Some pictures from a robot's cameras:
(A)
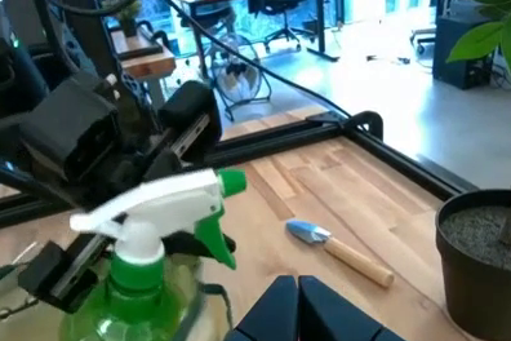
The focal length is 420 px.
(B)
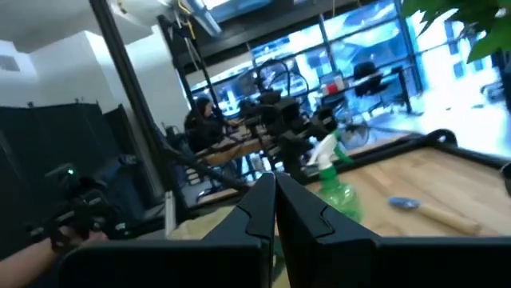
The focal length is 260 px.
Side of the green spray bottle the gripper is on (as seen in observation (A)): right
